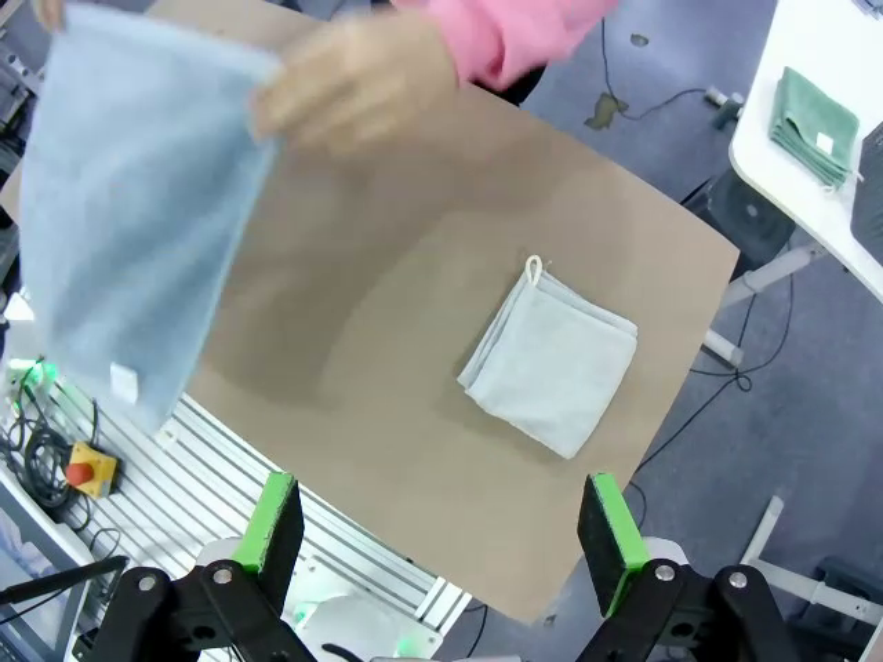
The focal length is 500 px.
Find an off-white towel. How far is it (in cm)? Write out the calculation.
Position in the image: (551, 357)
Endpoints: (491, 322), (613, 394)
Size in pixels = sqrt((613 - 491)**2 + (394 - 322)**2) = 142 px
True size ~ 17.4 cm
Depth = focal length * true size / size in pixels = 500 * 17.4 / 142 = 61.3 cm
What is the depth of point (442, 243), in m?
0.639
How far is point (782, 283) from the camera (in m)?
1.527
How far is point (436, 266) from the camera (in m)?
0.633
